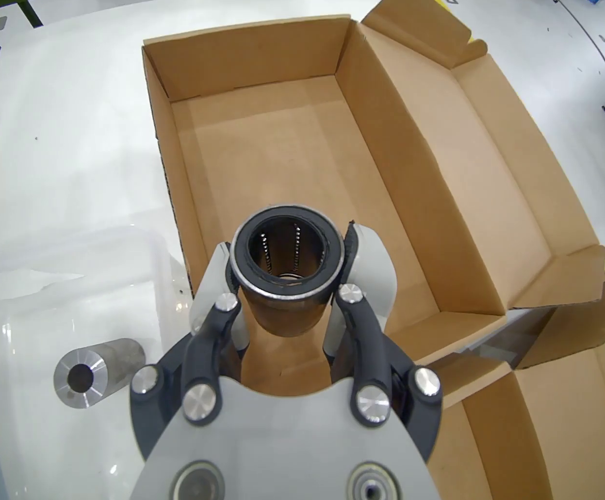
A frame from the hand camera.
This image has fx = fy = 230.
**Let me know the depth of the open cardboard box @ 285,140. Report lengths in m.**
around 0.249 meters

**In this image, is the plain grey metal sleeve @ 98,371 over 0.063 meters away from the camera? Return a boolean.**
true

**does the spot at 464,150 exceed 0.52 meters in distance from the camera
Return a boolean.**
false

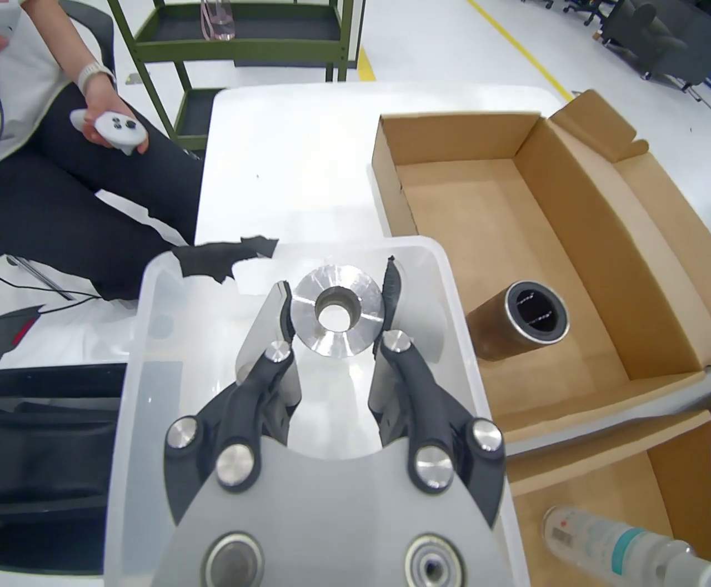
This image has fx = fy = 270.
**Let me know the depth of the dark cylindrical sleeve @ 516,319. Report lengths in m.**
around 0.186 meters

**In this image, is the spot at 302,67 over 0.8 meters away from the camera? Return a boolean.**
true

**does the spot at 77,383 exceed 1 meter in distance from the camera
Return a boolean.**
false

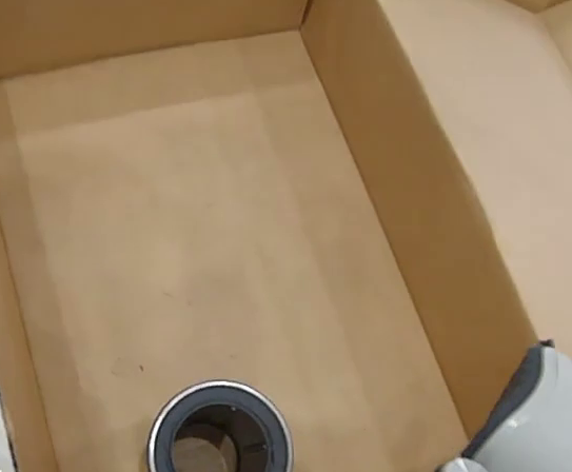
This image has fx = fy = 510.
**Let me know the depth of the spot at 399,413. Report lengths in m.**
around 0.252 meters

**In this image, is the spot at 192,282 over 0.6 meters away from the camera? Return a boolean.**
false

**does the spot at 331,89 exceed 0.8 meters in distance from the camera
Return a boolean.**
false

